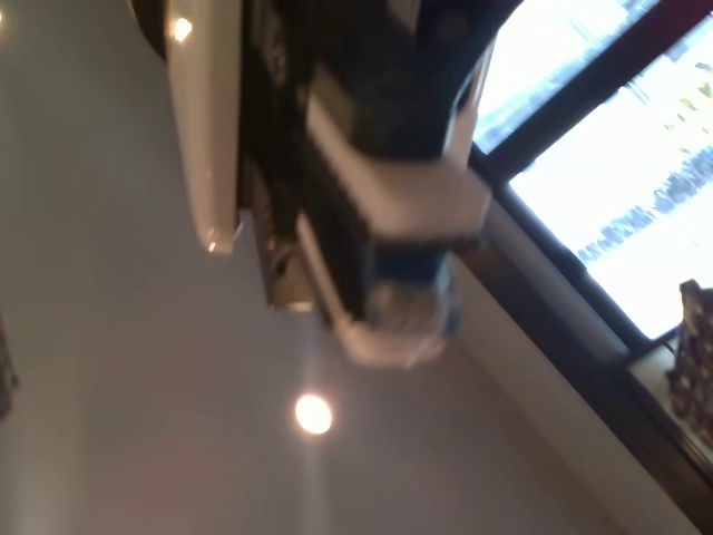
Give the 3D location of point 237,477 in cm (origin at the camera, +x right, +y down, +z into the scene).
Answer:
(-22.0, 39.0, 129.5)

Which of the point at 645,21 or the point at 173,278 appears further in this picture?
the point at 645,21

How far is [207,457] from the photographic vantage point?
1.277 metres

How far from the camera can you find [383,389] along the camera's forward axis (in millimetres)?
1629

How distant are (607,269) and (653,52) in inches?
32.64

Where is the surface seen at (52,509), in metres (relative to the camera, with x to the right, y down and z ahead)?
(-0.474, 0.374, 1.077)

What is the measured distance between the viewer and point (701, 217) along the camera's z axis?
2.576 meters

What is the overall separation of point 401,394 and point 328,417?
0.246 metres

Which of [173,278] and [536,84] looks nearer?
[173,278]

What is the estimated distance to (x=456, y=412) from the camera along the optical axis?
175.3 cm

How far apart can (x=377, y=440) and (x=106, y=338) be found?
634 millimetres

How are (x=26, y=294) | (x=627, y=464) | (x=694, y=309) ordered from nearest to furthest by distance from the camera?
(x=694, y=309)
(x=26, y=294)
(x=627, y=464)

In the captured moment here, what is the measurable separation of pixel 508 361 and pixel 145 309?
131.1 centimetres

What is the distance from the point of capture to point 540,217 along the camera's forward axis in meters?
2.872

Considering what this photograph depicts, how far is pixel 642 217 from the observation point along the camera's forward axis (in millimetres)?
2669

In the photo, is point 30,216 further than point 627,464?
No

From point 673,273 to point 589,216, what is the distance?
38.2 cm

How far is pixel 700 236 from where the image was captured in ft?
8.461

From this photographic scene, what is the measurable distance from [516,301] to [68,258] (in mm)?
1619

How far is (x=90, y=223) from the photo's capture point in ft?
4.531

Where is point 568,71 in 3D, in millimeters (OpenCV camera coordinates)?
(859, -799, 2732)

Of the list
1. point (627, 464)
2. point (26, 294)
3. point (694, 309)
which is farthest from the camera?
point (627, 464)

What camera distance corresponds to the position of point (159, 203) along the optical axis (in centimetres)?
150.6
